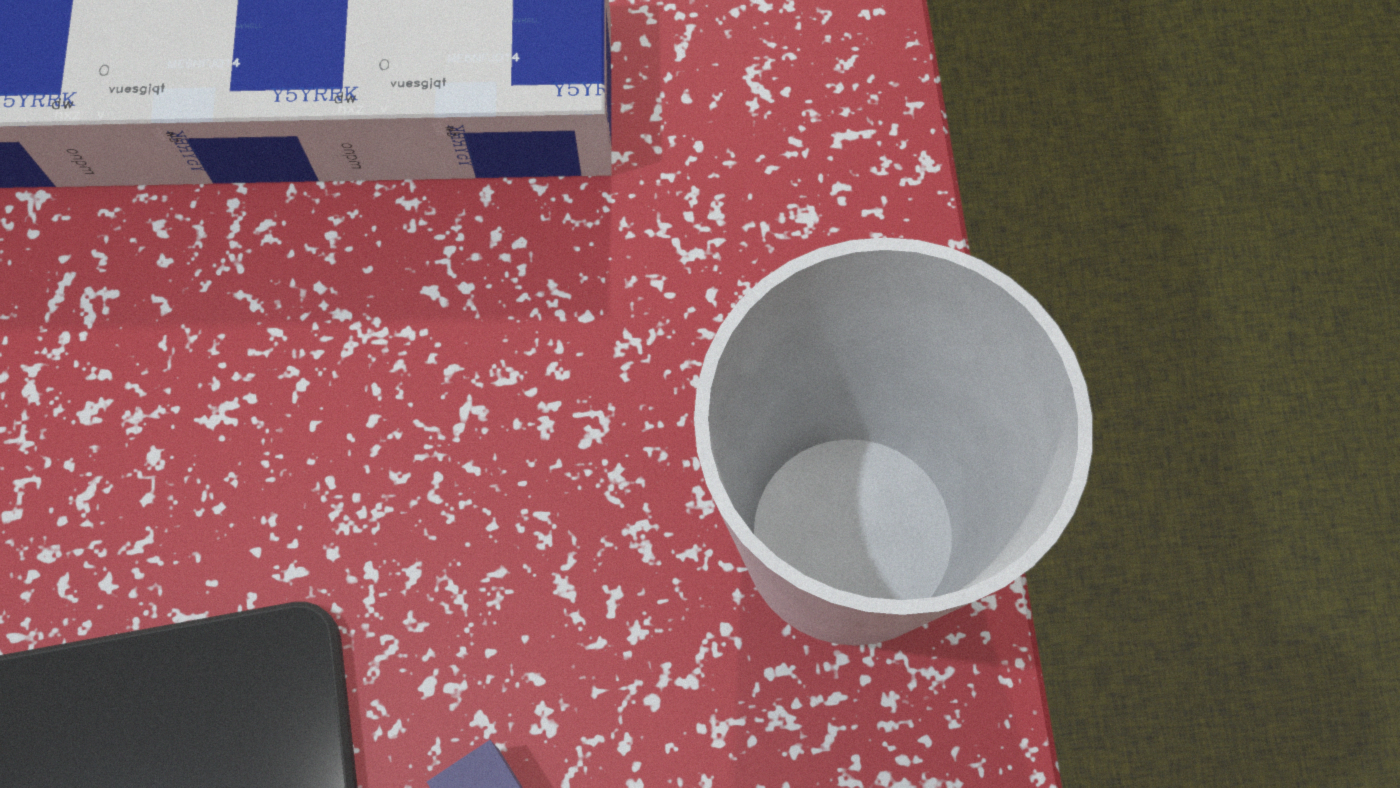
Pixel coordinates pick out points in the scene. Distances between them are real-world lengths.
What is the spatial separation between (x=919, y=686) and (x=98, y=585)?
0.735 feet

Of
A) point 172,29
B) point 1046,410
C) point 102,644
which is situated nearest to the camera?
point 1046,410

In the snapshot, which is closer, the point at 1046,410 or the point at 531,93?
the point at 1046,410

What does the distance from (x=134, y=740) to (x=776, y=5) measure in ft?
0.931

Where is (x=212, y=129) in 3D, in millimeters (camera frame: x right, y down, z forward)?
(-136, -74, 440)

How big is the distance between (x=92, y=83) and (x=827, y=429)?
8.90 inches

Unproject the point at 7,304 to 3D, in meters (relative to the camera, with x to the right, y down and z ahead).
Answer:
(-0.201, -0.026, 0.457)

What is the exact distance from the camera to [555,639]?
424 millimetres

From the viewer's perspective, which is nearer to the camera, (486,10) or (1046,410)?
(1046,410)

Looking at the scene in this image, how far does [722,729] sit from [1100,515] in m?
1.039

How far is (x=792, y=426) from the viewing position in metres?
0.419

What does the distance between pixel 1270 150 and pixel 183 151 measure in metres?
1.285

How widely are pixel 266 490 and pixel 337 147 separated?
100 mm

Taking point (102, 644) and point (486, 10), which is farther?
point (486, 10)

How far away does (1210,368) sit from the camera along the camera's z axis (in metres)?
1.441

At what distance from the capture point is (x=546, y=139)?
449 millimetres

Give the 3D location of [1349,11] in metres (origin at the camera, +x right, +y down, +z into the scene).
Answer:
(0.648, -0.382, 1.571)

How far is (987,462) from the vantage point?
397 millimetres

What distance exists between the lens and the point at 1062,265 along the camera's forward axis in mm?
1477

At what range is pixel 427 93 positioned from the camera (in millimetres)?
438

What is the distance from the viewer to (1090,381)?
4.714ft

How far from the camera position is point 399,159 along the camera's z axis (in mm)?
458

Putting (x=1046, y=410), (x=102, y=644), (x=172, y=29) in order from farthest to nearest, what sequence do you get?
(x=172, y=29) → (x=102, y=644) → (x=1046, y=410)
